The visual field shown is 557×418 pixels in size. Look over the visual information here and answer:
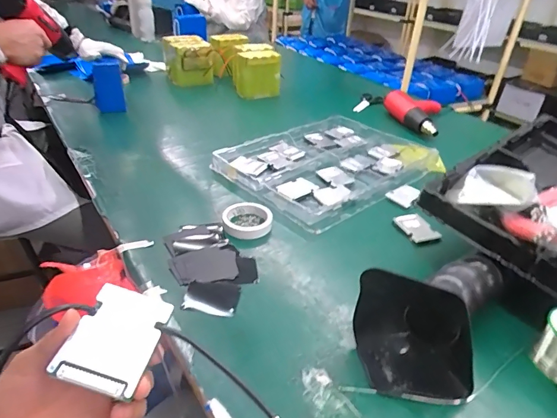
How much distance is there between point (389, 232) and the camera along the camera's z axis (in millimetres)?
766

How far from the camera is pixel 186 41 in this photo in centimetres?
146.2

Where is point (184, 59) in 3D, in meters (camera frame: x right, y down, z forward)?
(-0.319, -0.512, 1.358)

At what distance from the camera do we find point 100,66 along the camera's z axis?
1.129m

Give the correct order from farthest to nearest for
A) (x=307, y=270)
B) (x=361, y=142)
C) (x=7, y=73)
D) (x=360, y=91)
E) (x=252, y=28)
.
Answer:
(x=252, y=28)
(x=360, y=91)
(x=361, y=142)
(x=7, y=73)
(x=307, y=270)

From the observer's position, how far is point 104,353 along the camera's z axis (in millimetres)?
291

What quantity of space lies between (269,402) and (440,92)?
5.172 ft

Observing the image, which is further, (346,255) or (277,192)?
(277,192)

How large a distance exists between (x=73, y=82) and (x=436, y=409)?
1.530 metres

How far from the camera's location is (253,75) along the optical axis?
1.342 metres

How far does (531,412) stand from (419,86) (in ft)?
4.821

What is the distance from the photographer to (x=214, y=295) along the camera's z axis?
0.597m

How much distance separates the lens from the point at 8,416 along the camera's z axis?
0.296 meters

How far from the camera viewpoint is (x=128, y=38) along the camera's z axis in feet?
7.050

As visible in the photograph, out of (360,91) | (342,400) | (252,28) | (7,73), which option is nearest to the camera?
(342,400)

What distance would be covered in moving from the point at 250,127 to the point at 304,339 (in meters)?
1.280

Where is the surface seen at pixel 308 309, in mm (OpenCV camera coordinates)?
(44, 147, 585)

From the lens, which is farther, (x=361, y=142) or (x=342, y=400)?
(x=361, y=142)

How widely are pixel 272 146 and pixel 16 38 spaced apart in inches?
22.85

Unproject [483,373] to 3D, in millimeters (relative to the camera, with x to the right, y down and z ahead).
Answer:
(256, 207, 499)

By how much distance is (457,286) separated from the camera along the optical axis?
1.740 feet

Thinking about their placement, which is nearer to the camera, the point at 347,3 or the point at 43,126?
the point at 43,126

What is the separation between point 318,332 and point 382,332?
0.281 ft
